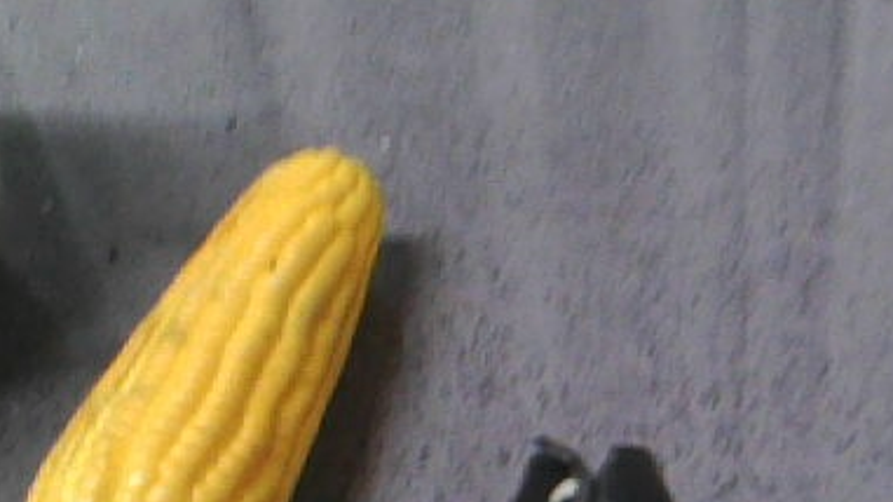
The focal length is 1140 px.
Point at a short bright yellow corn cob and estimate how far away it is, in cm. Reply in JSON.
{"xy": [162, 493], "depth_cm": 22.8}
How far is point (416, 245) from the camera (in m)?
0.378
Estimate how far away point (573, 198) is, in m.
0.401
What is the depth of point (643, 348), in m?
0.328
